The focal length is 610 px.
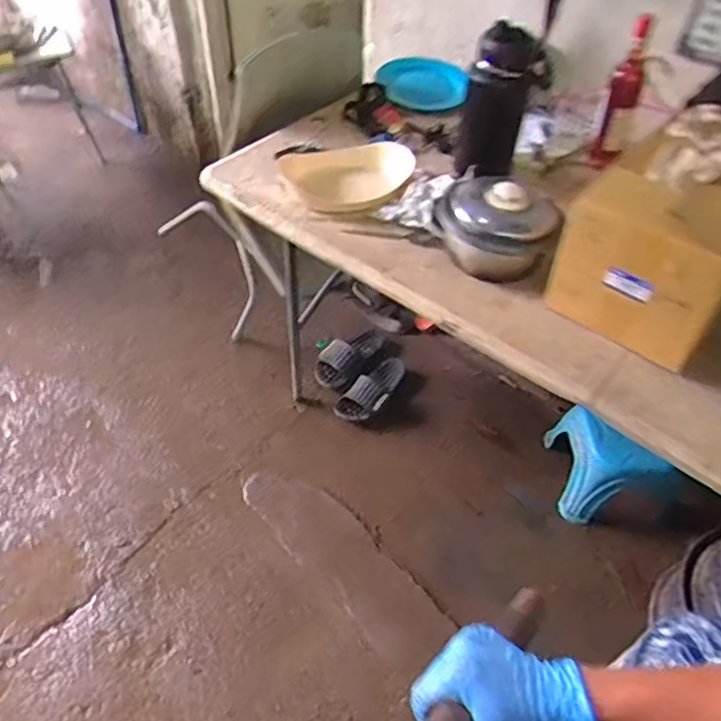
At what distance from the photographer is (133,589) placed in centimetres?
139.9

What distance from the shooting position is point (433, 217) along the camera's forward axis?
108.2 cm

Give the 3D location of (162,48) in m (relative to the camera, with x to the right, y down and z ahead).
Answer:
(-0.710, -1.121, 2.173)

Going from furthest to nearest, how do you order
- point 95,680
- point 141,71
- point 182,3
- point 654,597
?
point 141,71, point 182,3, point 654,597, point 95,680

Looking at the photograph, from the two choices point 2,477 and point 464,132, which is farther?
point 2,477

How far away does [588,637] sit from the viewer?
1451mm

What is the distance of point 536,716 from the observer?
1.375 ft

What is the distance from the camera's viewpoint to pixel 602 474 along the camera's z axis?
1509mm

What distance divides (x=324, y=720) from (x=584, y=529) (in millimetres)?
750

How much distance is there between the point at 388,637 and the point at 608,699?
1.01 metres

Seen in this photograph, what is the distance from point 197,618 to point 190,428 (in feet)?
1.77

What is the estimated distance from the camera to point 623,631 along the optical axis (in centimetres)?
141.9

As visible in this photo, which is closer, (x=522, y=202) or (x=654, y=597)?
(x=522, y=202)

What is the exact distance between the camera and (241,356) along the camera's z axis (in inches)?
73.42

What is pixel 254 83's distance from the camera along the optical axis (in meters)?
1.30

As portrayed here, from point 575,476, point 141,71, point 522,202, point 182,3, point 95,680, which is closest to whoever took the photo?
point 522,202

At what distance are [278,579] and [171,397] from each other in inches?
25.84

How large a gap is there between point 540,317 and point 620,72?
557 mm

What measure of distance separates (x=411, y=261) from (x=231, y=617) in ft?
2.93

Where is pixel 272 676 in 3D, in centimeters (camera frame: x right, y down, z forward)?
(-19.0, 68.0, 130.2)

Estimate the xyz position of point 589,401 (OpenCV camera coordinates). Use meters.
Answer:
(0.339, 0.060, 0.894)

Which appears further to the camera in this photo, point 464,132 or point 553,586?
point 553,586

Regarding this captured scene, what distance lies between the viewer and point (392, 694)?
1.32 meters
